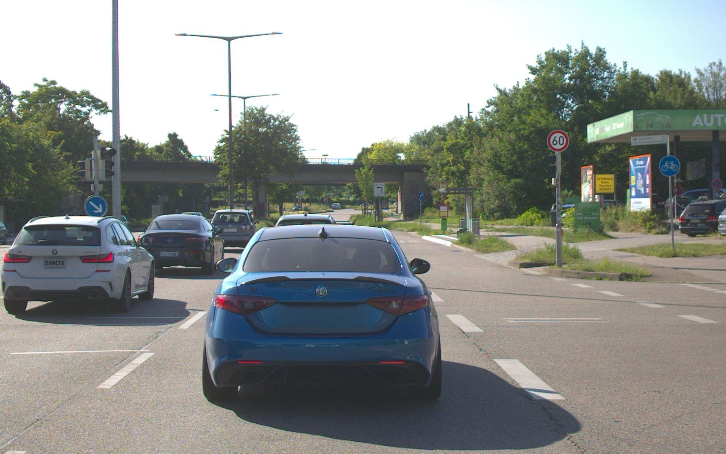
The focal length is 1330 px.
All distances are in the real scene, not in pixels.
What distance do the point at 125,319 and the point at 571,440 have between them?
10.7 metres

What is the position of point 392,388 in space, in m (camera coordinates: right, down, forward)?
(0.21, 1.13, 9.42)

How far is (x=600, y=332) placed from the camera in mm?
17089

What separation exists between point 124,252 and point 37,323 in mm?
1952

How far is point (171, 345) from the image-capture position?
594 inches

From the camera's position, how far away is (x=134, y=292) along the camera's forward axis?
19.7 metres

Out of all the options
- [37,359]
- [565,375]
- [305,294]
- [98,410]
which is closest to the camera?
[305,294]

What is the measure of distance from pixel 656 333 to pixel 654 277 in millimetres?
13285

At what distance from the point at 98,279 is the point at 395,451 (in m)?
10.8

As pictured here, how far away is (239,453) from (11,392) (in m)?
3.59

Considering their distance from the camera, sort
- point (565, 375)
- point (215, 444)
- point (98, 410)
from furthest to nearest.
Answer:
point (565, 375), point (98, 410), point (215, 444)

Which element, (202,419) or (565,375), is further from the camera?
(565,375)

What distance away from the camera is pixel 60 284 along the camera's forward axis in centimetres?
1854

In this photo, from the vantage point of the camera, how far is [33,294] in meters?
18.5

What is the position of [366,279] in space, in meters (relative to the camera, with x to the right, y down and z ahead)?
(0.03, 0.38, 9.66)

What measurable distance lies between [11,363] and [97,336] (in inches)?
109

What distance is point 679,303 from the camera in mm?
22046

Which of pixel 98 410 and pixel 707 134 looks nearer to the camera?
pixel 98 410

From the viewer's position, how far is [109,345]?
49.7ft

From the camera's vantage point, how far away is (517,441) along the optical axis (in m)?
9.00

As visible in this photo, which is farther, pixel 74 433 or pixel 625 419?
pixel 625 419

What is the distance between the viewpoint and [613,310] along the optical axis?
67.3 feet

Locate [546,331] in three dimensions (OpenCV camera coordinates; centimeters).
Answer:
(234, 132, 1701)
